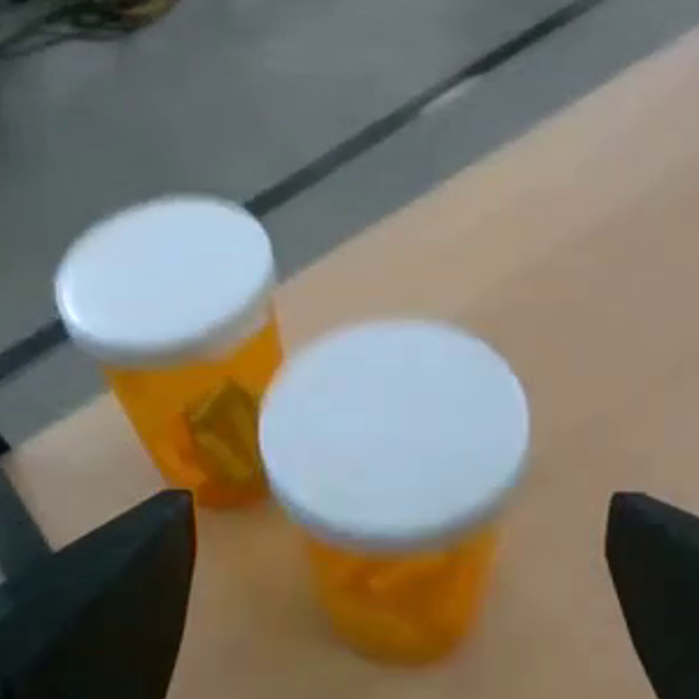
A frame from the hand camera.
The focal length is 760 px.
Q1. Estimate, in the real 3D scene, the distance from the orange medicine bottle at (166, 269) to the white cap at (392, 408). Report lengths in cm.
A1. 5.8cm

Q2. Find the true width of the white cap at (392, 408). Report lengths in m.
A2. 0.044m

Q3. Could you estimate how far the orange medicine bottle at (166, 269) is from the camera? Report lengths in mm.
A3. 153mm

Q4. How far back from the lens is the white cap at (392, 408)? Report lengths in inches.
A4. 5.0in

